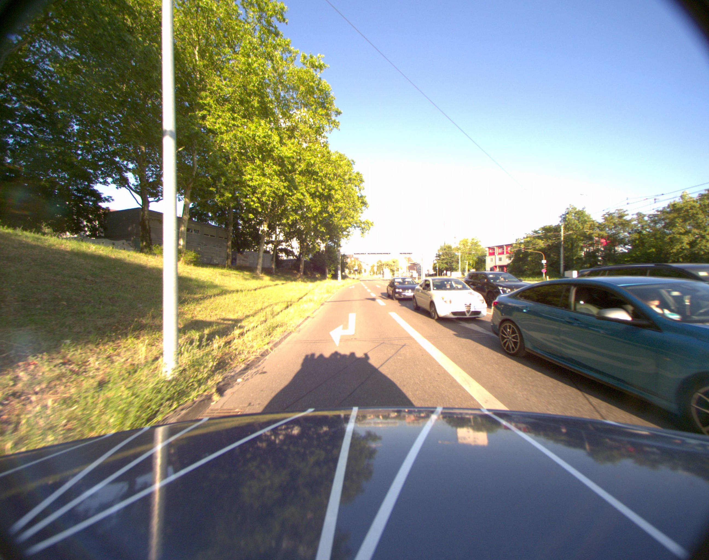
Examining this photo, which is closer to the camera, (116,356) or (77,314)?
(116,356)

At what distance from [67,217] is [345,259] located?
175 feet

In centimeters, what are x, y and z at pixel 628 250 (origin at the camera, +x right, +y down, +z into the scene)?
(4056, -476, 3708)

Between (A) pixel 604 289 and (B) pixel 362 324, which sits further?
(B) pixel 362 324

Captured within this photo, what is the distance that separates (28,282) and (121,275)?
3.37m

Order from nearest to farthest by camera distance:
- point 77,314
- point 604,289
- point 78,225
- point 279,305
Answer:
point 604,289, point 77,314, point 279,305, point 78,225

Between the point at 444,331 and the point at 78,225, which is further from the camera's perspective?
the point at 78,225

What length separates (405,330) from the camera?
24.7ft

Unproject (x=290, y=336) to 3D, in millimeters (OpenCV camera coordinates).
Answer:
(-1809, 1477, 6858)

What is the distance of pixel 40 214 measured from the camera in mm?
22428

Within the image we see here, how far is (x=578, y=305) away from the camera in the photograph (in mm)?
3619

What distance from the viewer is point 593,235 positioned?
41057mm

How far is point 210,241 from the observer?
3466cm

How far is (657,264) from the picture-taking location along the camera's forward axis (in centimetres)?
3526

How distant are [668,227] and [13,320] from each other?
187 ft

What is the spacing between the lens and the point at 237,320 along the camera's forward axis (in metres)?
8.32

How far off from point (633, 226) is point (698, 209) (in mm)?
14724

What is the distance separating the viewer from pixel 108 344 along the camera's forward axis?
4745mm

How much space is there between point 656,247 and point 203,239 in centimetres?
6295

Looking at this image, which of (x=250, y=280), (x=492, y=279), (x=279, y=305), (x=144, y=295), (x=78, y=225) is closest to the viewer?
(x=144, y=295)

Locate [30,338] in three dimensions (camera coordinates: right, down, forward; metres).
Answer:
(-5.58, 0.95, 4.27)

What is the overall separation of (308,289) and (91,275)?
644 inches

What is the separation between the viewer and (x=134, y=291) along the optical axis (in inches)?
337
